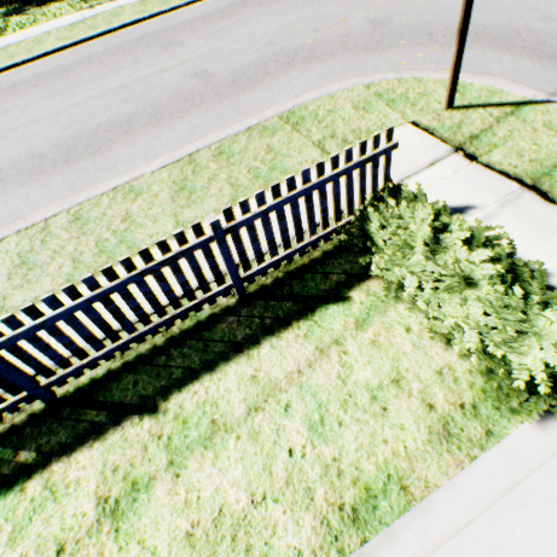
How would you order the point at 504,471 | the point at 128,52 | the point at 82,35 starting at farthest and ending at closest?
1. the point at 82,35
2. the point at 128,52
3. the point at 504,471

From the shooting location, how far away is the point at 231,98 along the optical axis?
8.69m

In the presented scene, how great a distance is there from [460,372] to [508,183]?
3.05 m

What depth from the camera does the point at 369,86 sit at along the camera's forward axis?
25.6 ft

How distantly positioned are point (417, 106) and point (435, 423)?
570cm

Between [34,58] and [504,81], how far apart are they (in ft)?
43.3

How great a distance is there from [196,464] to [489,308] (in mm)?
3224

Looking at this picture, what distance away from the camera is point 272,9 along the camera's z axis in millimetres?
12014

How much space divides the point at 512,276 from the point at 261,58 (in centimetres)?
851

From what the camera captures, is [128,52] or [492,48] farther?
[128,52]

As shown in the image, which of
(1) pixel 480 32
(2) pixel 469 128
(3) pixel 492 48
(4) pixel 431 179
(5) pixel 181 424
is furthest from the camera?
(1) pixel 480 32

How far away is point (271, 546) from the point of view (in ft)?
10.3

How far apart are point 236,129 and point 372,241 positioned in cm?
414

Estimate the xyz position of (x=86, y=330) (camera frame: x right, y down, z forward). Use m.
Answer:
(-2.05, 0.57, 4.13)

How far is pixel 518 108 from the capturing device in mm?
6519

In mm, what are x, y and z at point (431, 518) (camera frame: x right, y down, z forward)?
(1277, 2005, 3077)

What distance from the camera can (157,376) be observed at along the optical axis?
441 cm

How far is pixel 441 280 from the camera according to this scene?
4.17m

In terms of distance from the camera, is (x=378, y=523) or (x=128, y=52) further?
(x=128, y=52)

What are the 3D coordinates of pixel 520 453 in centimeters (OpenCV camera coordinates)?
(213, 155, 329)

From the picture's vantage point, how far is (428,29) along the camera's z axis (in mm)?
9278

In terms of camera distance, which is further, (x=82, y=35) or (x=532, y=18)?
(x=82, y=35)

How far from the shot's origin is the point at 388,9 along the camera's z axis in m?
10.5
